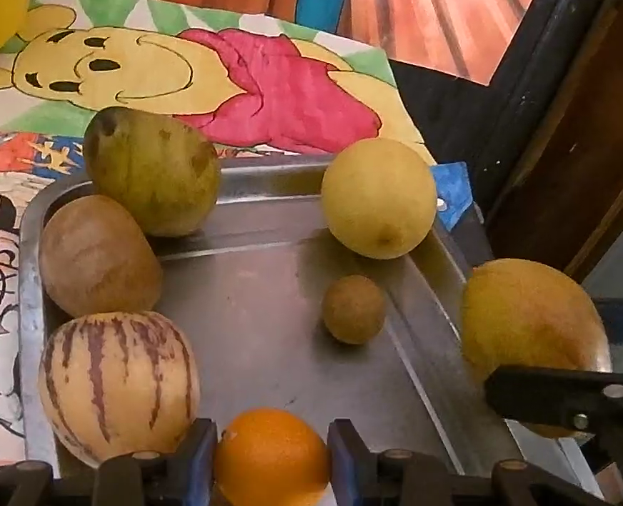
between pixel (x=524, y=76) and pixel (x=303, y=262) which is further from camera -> pixel (x=524, y=76)
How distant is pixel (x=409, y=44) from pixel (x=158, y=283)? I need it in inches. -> 27.5
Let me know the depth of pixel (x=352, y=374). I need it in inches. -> 8.3
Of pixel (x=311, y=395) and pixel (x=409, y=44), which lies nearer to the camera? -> pixel (x=311, y=395)
